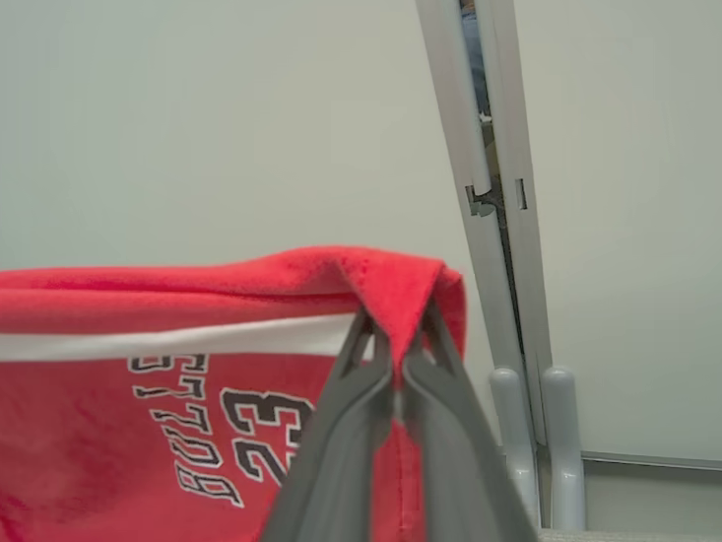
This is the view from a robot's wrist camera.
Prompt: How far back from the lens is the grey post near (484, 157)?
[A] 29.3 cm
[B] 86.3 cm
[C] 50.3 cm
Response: [C]

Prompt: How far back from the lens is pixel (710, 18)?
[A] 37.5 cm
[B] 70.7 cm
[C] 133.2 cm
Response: [A]

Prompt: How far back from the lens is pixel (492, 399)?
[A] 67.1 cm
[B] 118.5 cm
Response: [A]

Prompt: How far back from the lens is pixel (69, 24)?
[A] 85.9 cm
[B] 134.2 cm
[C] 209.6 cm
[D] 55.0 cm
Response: [D]

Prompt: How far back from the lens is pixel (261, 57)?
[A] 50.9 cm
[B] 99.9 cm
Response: [A]

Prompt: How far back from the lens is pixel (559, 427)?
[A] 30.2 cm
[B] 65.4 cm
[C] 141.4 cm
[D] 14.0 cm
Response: [B]

